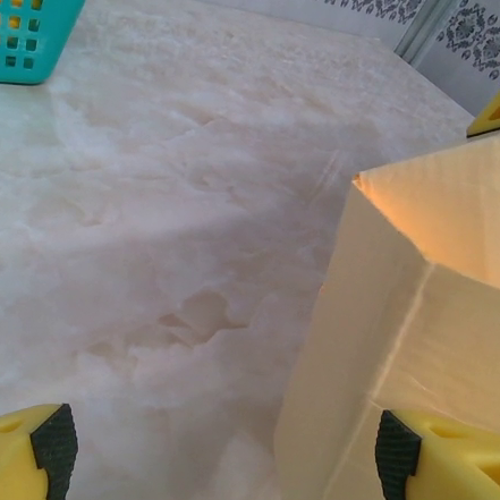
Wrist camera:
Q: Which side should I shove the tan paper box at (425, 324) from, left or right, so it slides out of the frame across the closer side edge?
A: left
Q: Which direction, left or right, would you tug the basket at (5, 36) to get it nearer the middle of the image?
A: right
